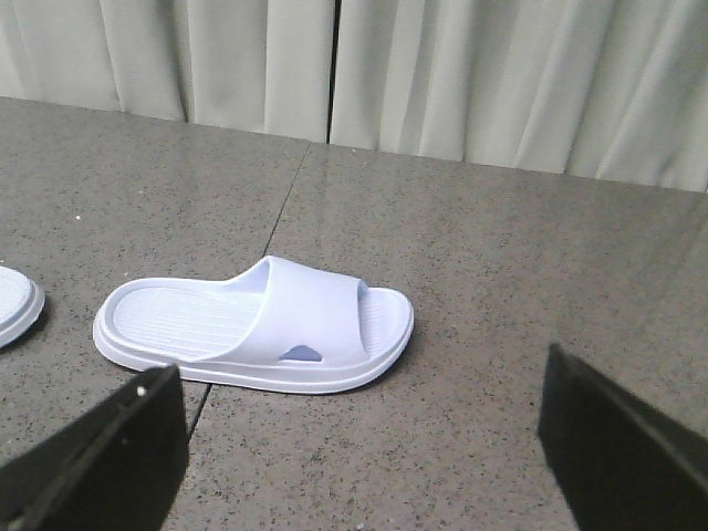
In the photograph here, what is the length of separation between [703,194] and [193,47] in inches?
27.77

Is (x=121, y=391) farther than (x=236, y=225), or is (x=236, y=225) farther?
(x=236, y=225)

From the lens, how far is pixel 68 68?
0.736 m

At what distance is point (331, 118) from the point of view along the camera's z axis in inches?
29.44

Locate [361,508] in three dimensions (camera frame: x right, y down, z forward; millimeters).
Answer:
(6, 155, 333)

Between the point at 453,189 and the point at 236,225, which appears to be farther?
the point at 453,189

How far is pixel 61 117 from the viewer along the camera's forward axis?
73.5 cm

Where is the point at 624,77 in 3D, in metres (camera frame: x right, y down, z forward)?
(0.338, -0.216, 0.678)

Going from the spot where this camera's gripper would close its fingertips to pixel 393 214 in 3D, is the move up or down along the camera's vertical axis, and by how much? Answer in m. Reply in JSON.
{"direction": "up", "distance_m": 0.076}

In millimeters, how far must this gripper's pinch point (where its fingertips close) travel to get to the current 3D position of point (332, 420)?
280

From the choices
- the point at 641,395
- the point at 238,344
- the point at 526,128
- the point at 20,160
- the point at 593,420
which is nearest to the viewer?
the point at 593,420

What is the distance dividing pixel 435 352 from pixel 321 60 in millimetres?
421

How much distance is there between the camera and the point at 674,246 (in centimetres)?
62.5

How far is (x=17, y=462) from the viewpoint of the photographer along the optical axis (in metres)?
0.078

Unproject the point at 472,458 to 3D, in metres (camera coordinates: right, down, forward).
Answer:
(0.082, 0.138, 0.369)

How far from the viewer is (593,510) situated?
95 millimetres

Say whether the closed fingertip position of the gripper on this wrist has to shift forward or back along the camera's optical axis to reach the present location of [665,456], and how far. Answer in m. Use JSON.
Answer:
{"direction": "back", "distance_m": 0.041}

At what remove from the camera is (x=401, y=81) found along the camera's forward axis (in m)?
0.701

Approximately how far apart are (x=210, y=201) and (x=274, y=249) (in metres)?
0.113

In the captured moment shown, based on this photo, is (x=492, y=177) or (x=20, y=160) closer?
(x=20, y=160)

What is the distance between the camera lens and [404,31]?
0.665 m

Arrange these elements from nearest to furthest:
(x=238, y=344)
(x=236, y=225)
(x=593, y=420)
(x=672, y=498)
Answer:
(x=672, y=498), (x=593, y=420), (x=238, y=344), (x=236, y=225)

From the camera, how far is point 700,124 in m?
0.701

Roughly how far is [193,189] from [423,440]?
389 millimetres

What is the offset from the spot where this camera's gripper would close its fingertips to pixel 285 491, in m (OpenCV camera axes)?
(-0.043, 0.115, 0.220)

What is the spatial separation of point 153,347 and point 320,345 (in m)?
0.119

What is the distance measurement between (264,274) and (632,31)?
529mm
